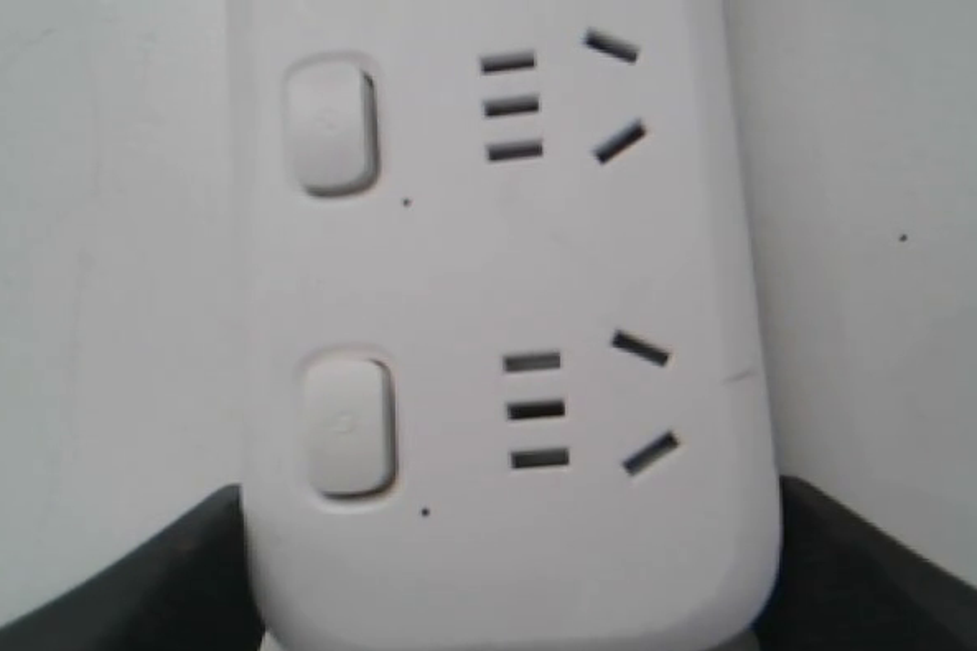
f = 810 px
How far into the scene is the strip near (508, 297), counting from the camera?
0.104 metres
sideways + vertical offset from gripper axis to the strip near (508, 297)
left 0.001 metres, up 0.043 metres
